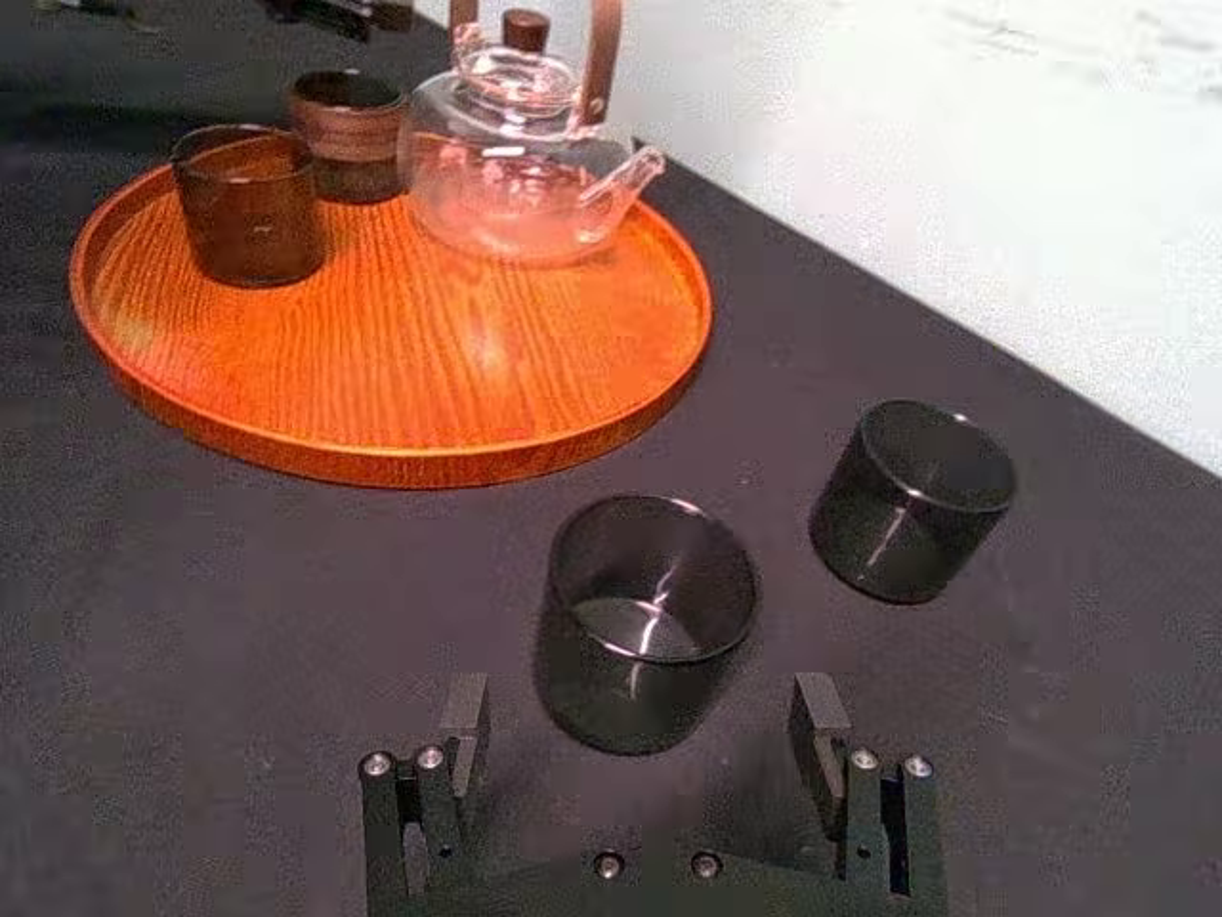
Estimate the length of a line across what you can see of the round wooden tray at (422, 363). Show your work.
True span ~ 28.9 cm
Opposite edges: (77, 312), (698, 359)
Span in the image = sqrt((698 - 77)**2 + (359 - 312)**2) = 623 px
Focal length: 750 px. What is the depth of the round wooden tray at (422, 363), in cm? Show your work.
Distance = focal length * true span / span in the image = 750 * 28.9 / 623 = 34.8 cm
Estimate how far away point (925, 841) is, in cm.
14.1
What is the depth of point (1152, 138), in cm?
40.0
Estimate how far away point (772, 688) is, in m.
0.277
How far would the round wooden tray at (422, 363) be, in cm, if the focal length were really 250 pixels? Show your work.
Distance = focal length * true span / span in the image = 250 * 28.9 / 623 = 11.6 cm
